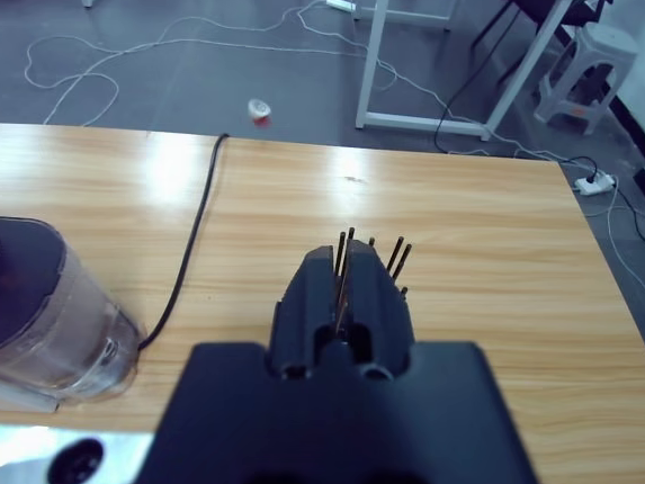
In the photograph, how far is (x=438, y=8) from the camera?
2.606 m

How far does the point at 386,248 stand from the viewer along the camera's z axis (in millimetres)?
470

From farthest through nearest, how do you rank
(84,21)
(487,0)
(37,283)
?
1. (487,0)
2. (84,21)
3. (37,283)

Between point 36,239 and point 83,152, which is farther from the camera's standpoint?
point 83,152

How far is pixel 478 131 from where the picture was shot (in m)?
1.844

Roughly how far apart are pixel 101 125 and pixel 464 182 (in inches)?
71.44

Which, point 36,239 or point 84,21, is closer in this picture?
point 36,239

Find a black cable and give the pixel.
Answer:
(189,248)

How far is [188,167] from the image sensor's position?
0.530 meters

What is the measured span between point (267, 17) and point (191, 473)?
9.696 feet

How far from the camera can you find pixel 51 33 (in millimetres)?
2180

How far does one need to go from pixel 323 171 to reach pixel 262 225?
0.143m

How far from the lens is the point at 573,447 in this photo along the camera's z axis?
0.334 meters

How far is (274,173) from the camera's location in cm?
53.5

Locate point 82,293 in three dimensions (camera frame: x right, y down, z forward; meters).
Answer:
(-0.180, 0.039, 0.256)

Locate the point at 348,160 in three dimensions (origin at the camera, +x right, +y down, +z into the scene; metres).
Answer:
(0.043, -0.135, 0.566)

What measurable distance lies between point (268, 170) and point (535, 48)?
1.608 m

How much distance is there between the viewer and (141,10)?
2.422 metres
